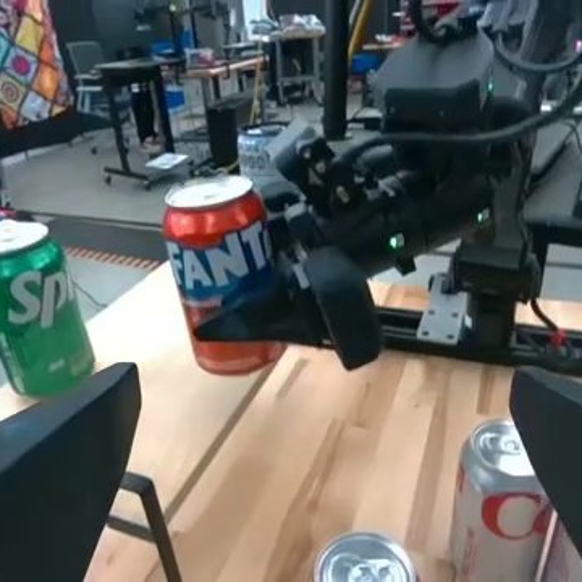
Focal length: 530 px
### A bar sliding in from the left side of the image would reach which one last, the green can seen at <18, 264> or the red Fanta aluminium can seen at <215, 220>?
the red Fanta aluminium can

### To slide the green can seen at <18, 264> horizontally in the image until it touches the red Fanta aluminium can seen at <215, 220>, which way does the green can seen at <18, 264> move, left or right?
right

